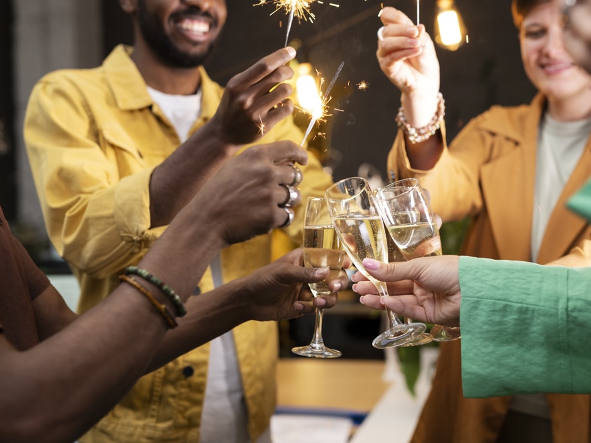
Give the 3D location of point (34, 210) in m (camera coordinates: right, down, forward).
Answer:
(-1.96, -0.08, 5.05)

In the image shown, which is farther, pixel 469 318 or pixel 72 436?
pixel 469 318

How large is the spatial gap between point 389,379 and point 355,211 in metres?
2.04

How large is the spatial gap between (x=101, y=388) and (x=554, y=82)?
44.1 inches

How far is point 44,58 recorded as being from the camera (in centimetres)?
496

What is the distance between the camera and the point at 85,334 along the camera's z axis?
81 cm

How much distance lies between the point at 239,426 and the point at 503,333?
77 centimetres

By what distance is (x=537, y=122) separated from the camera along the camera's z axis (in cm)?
150

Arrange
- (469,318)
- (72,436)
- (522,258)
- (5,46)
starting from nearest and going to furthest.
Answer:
(72,436) → (469,318) → (522,258) → (5,46)

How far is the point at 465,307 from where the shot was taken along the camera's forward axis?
1.05 m

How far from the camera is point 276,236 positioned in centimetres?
180

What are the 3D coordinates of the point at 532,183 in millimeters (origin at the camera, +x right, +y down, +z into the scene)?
(511, -82, 1440)

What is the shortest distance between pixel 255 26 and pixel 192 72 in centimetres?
44

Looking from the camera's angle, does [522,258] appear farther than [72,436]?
Yes

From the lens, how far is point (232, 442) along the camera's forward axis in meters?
1.57

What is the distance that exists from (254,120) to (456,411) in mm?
841

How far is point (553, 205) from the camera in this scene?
141 centimetres

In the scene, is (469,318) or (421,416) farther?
(421,416)

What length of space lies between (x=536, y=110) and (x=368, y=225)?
624 mm

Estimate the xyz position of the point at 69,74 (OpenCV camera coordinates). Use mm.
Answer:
(-559, -365, 1668)

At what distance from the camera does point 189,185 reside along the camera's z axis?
4.15 feet

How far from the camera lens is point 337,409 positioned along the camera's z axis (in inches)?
105

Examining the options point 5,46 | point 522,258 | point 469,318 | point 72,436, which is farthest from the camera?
point 5,46
